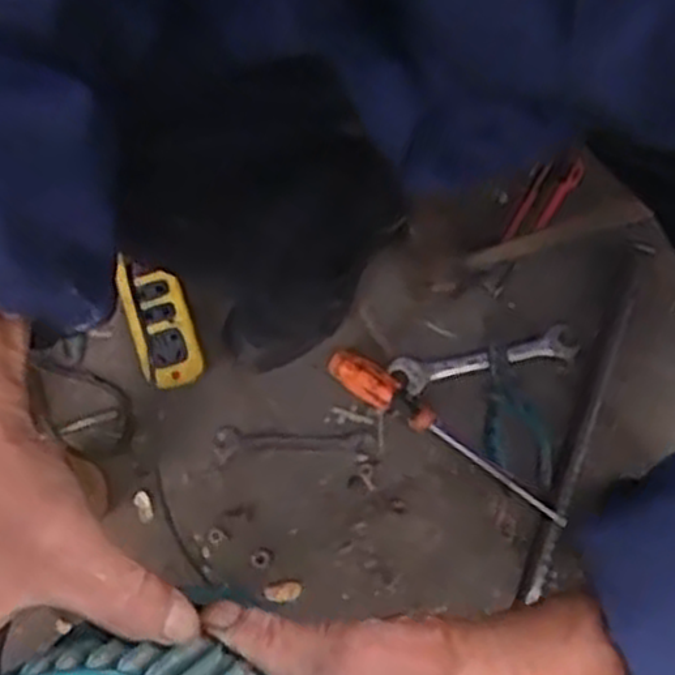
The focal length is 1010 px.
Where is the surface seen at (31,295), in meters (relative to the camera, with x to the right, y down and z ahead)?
(-0.115, -0.016, 0.379)

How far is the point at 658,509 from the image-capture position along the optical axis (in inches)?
15.50

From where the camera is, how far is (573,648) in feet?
1.218

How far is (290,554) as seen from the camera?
92.7cm

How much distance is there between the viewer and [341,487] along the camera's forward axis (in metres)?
0.938

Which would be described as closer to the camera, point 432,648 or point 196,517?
point 432,648

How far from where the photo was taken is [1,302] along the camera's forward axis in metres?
0.372

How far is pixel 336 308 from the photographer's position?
96.7cm

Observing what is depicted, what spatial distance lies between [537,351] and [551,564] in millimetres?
199

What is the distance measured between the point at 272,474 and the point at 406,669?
0.581 m

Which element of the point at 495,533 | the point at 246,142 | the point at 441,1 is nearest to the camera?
the point at 441,1

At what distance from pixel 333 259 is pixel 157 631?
1.901 feet

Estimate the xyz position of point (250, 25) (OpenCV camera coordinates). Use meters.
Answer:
(-0.042, -0.151, 0.491)

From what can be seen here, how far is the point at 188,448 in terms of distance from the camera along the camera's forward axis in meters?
0.931

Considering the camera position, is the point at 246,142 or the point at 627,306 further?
the point at 627,306

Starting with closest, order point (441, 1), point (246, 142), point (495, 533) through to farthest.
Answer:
point (441, 1)
point (246, 142)
point (495, 533)

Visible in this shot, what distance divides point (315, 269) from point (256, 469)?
196mm

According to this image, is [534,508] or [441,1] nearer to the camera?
[441,1]

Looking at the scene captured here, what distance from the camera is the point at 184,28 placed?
1.580 ft

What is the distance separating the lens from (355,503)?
93.3 cm

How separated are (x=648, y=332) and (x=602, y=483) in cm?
15.4

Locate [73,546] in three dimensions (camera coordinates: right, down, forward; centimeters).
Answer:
(-9.0, 7.2, 34.5)

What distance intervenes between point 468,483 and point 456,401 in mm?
77
